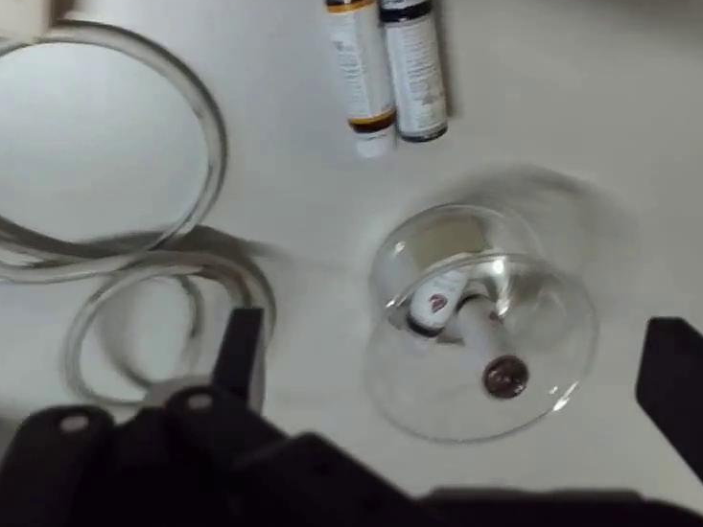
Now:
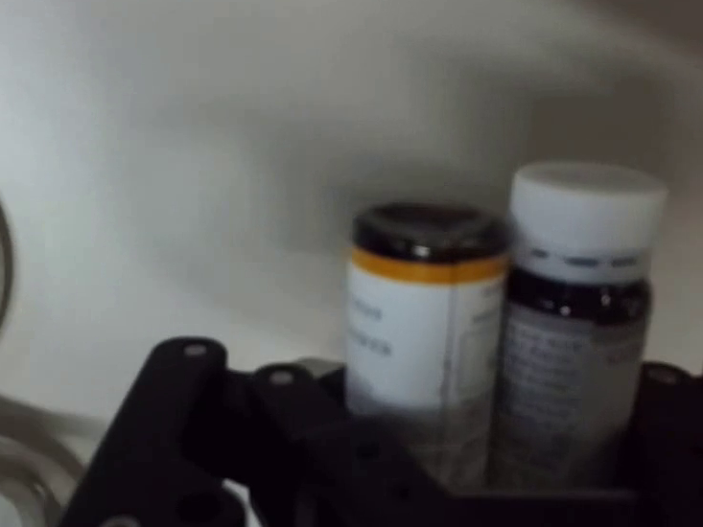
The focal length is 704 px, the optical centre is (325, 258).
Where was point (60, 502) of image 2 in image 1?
[252, 294]
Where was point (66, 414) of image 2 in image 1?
[254, 242]
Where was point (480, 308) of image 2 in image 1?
moved
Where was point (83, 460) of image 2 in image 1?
[263, 270]
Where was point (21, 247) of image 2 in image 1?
[232, 142]
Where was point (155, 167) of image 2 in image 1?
[308, 92]
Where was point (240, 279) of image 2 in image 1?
[358, 159]
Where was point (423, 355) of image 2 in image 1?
moved
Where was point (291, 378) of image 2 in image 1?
on the gripper
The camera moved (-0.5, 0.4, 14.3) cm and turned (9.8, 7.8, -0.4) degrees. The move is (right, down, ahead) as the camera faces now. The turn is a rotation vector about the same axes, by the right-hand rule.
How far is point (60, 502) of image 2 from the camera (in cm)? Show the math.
Match in image 1: (252, 294)
Lens distortion: small
Without the rotation = (252, 294) rotated by (-9.8, -7.8, 0.4) degrees = (149, 419)
Shift in x = 149 − 60 = 89 px
Pixels from centre = 149 − 325 = -176 px
Depth = (focal length × move right − pixels from centre × move ahead) / shift = (704 × (-0.5) − (-176) × 14.3) / 89 = (-352 − (-2516.8)) / 89 = 2164.8 / 89 = 24.3 cm
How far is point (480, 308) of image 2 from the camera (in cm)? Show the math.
Match in image 1: it moved, so can't triangulate
Estimated depth ≈ 11.2 cm
